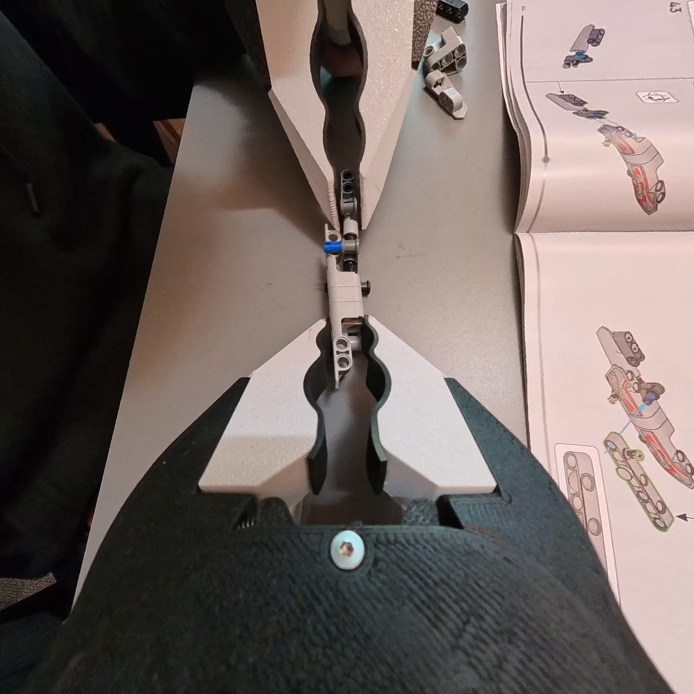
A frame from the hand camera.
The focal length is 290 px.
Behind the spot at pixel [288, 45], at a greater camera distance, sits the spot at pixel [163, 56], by 9.6 centimetres.
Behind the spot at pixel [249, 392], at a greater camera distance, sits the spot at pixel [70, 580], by 12.4 centimetres.
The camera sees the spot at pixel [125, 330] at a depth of 19.0 centimetres.
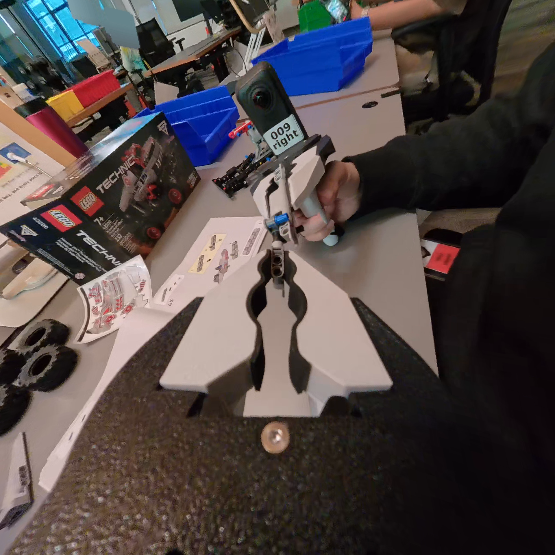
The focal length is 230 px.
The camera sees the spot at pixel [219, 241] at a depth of 38.0 centimetres.
